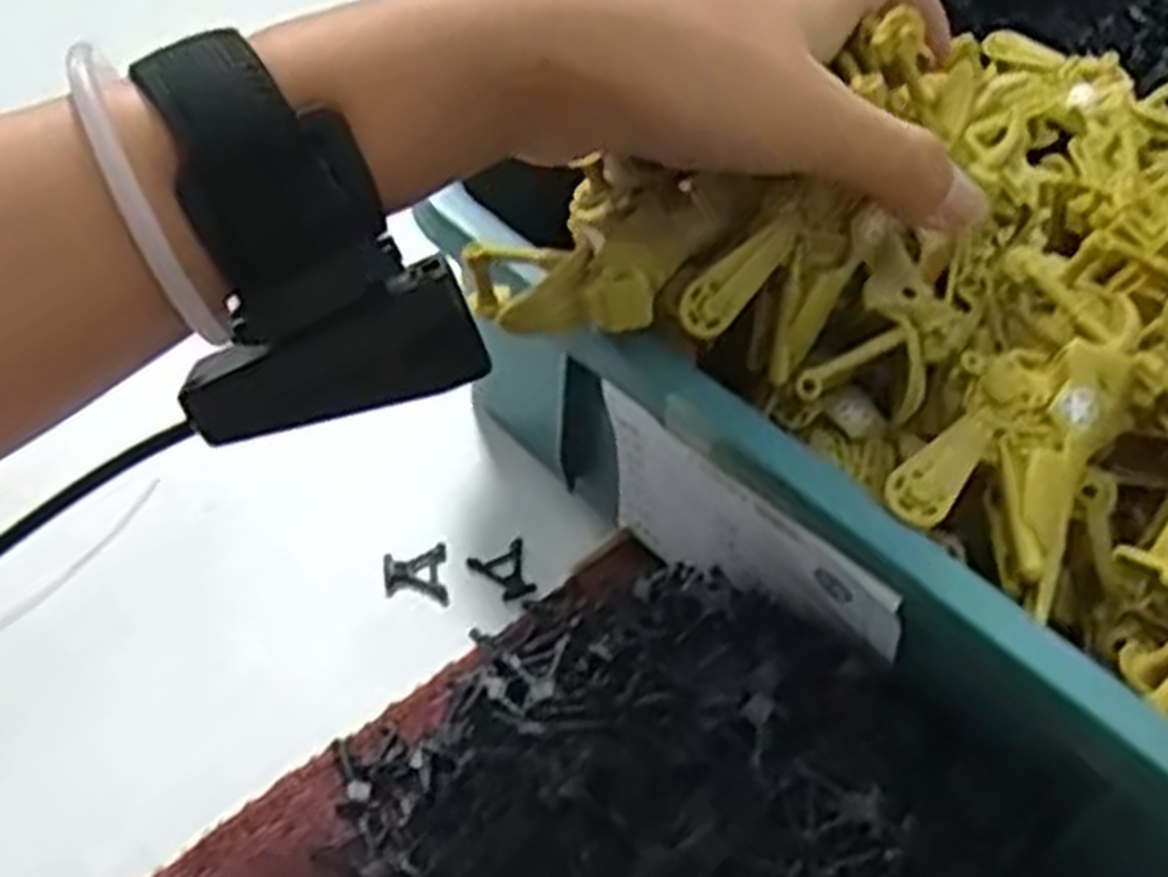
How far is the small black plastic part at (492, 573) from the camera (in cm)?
38.9
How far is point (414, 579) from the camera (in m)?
0.385
